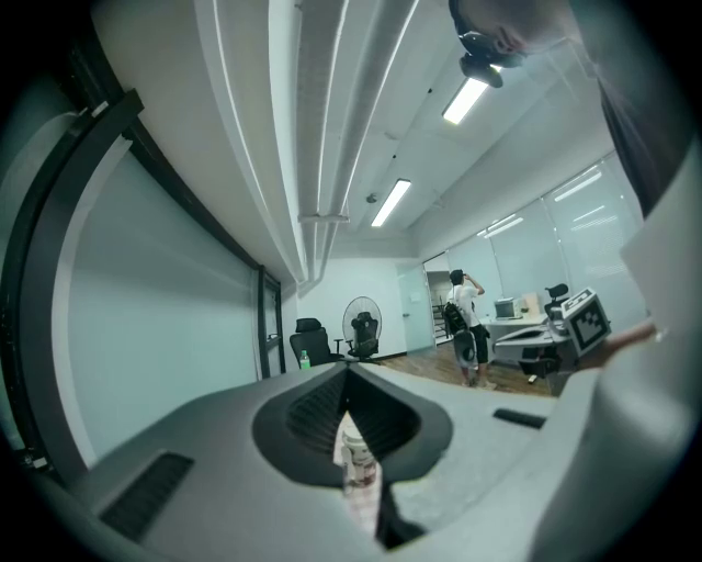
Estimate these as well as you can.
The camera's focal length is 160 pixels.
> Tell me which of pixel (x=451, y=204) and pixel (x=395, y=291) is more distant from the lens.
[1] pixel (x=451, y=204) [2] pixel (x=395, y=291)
2
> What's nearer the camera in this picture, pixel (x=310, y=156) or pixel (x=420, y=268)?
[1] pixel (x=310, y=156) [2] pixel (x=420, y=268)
1
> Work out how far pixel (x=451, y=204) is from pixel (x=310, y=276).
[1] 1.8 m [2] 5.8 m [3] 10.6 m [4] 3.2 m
4
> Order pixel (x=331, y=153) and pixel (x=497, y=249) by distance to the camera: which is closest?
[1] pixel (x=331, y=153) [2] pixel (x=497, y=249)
1
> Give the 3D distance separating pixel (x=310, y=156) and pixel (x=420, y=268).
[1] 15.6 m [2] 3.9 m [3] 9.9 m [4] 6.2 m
2
